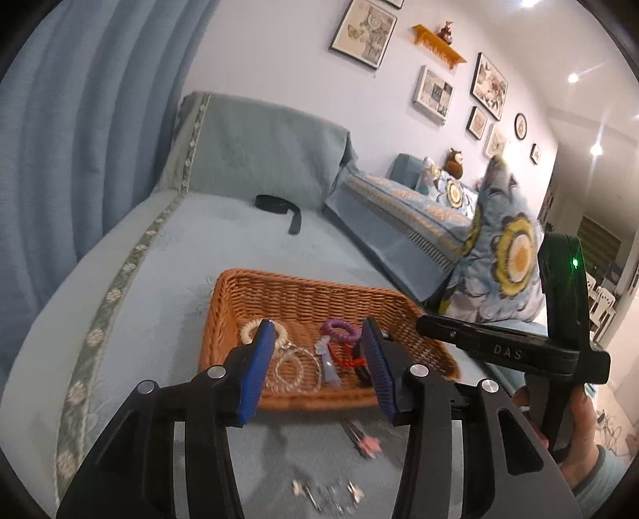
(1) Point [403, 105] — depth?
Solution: 120.2 cm.
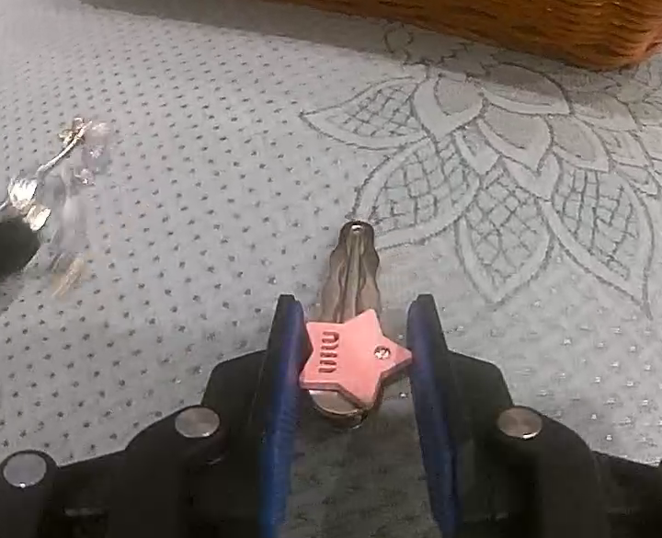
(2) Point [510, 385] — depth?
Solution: 12.5 cm.
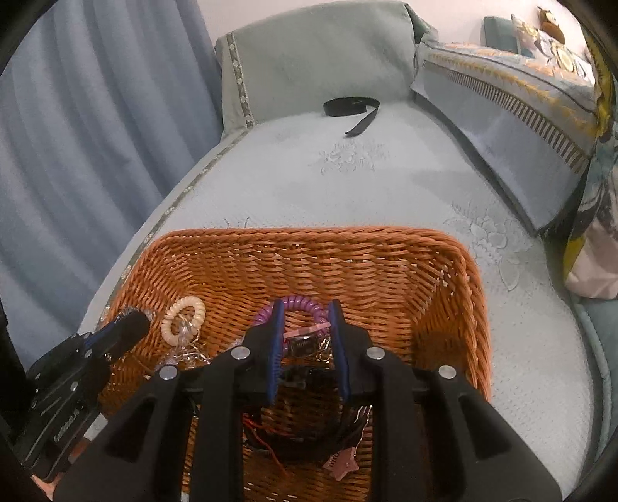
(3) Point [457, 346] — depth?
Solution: 10.2 cm.
